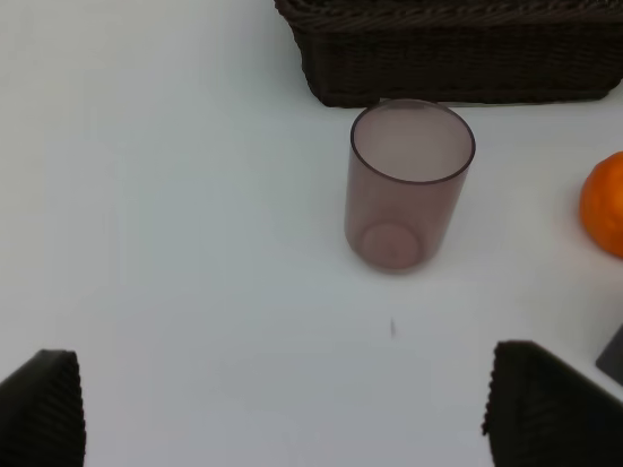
[INFO] the dark basket at (489, 14) gripper-relative location: Right: 0.144 m / up: 0.010 m / forward: 0.361 m
[INFO] left or right from the jaws to the orange at (602, 196): Right
[INFO] TCP approach distance the orange at (602, 196): 0.297 m
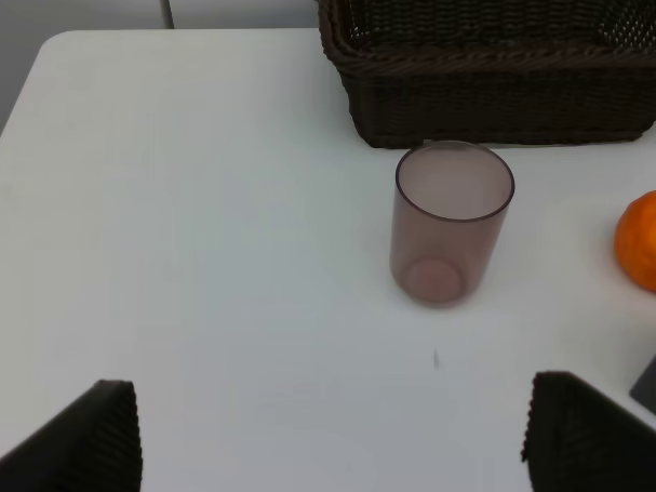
[INFO] the dark basket at (524, 58) gripper-relative location: Right: 0.142 m / up: 0.010 m / forward: 0.362 m
[INFO] left or right from the jaws to the orange at (636, 231): Right
[INFO] TCP approach distance the translucent pink cup at (455, 186): 0.284 m
